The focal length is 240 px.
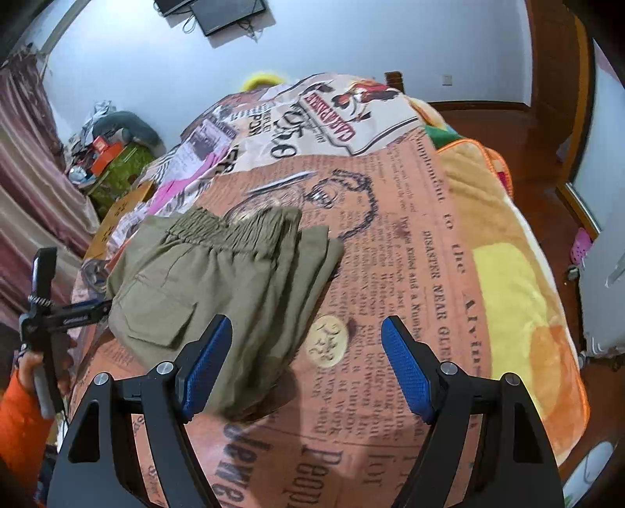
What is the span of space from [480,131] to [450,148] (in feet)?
4.567

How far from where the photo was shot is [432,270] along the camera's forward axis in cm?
21.3

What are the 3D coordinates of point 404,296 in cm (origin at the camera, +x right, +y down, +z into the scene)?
(8.8, 3.3, 20.0)

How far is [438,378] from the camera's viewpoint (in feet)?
0.216

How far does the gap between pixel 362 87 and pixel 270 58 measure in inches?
44.49

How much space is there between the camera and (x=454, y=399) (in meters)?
0.054

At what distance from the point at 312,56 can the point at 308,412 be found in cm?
166.7

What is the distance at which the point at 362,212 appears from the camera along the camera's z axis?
279mm

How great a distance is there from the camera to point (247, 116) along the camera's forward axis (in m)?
0.618

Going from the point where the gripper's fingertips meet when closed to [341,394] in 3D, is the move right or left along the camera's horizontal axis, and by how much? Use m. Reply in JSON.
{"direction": "right", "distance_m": 0.024}

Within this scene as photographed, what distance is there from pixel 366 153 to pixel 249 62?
1.362 metres

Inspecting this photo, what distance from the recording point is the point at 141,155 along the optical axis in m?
1.406

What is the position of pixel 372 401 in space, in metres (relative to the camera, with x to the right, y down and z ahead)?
(0.045, 0.095, 0.137)

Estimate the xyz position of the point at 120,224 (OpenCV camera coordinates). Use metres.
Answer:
(-0.486, -0.091, 0.494)

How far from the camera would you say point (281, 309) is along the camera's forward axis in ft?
0.609

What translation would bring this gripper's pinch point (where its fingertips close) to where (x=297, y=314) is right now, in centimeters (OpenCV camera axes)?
(-0.7, 0.7, 5.6)

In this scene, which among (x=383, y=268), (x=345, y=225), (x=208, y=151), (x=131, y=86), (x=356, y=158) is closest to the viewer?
(x=383, y=268)

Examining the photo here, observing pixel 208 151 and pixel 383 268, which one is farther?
pixel 208 151

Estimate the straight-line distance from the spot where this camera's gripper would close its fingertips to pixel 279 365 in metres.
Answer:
0.051

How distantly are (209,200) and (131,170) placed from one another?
147.3cm

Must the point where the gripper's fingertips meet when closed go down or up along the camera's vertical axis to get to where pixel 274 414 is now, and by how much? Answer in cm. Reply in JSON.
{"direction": "down", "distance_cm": 6.4}

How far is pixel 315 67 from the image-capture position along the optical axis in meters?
1.171

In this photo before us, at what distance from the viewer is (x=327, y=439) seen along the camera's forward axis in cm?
11.6

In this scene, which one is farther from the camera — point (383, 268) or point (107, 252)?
point (107, 252)

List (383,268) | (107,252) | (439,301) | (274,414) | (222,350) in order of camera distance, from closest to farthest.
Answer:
(222,350) < (274,414) < (439,301) < (383,268) < (107,252)

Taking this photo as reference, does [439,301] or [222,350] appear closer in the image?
[222,350]

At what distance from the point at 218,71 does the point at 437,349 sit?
173.8 centimetres
